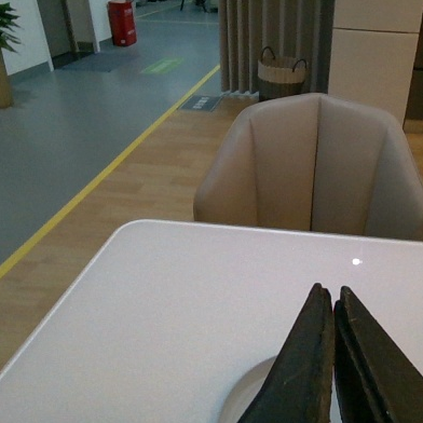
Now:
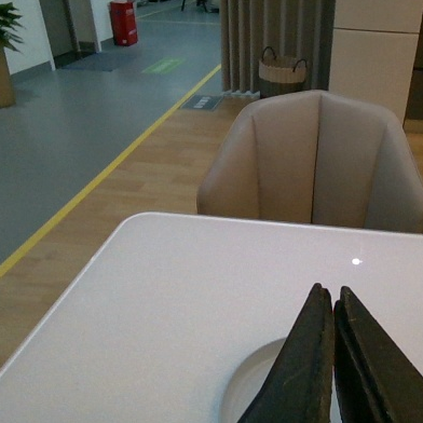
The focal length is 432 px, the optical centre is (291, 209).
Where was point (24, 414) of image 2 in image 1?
out of view
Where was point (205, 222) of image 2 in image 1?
[202, 230]
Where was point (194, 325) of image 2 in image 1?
[190, 338]
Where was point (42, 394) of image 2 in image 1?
[31, 413]
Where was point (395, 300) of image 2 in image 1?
[396, 311]
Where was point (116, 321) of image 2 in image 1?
[109, 334]
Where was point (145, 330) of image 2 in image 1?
[138, 344]
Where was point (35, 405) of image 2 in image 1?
out of view
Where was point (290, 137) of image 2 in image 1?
[289, 141]
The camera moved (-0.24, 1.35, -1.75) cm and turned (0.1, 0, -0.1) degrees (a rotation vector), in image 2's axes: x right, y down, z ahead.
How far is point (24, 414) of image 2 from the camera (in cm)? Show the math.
In image 1: out of view, so can't triangulate
Estimated depth ≈ 45.0 cm
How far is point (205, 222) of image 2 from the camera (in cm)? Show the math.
In image 1: (202, 230)
Lens distortion: small
Without the rotation = (202, 230) rotated by (-0.1, 0, 0.1) degrees = (202, 231)
Shift in y = 231 - 222 = 9 px, too small to triangulate
Estimated depth ≈ 80.2 cm
